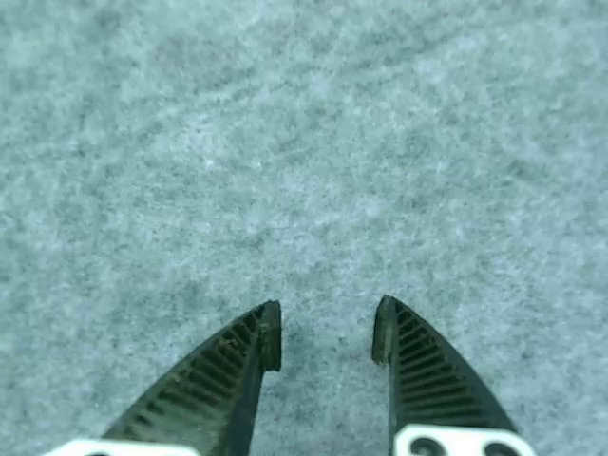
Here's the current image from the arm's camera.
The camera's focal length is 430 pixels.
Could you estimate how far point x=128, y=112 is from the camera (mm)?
133 millimetres
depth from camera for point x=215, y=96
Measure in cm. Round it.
13 centimetres
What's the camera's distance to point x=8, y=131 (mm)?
136 millimetres
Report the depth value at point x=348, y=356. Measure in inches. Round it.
5 inches
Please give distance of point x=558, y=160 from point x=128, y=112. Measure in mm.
130 millimetres
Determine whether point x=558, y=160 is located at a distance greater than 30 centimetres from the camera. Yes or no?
no
